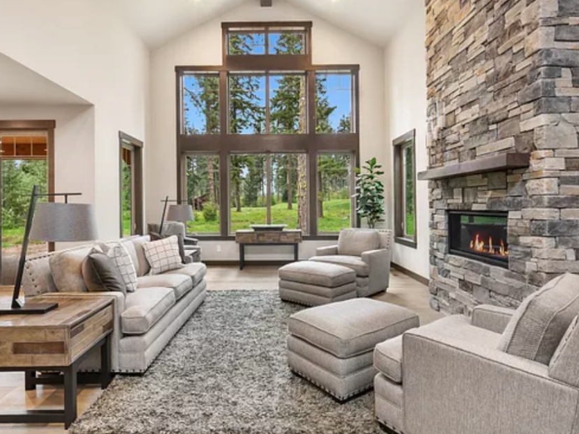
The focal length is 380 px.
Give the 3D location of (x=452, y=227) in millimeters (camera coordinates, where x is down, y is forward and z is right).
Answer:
(118, 4164, 1793)

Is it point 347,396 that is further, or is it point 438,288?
point 438,288

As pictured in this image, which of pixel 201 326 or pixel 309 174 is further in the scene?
pixel 309 174

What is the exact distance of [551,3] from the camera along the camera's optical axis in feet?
8.70

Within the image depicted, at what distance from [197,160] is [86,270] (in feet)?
17.3

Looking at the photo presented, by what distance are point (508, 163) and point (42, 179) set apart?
5.90 metres

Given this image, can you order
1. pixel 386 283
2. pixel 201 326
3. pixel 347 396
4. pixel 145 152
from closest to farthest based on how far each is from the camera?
pixel 347 396, pixel 201 326, pixel 386 283, pixel 145 152

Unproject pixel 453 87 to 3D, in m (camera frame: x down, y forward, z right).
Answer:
(-1.36, 3.97, 1.72)

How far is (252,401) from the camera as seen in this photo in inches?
94.0

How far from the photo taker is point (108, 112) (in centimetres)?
569

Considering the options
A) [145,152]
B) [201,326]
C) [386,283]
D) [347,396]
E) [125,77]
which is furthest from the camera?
[145,152]

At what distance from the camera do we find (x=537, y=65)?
269cm

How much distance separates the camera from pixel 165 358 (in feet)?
10.2

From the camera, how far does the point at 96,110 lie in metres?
5.29

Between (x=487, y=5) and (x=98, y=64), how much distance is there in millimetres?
4810

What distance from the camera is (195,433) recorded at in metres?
2.08

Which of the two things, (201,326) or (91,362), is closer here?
(91,362)

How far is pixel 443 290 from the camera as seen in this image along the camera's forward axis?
424 centimetres

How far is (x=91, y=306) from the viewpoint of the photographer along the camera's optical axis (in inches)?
99.7

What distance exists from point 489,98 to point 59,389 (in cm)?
404

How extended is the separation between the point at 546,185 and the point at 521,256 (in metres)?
0.60

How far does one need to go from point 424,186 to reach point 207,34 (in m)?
5.25

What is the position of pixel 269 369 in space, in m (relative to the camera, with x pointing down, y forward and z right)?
(1.13, 2.86, -0.15)
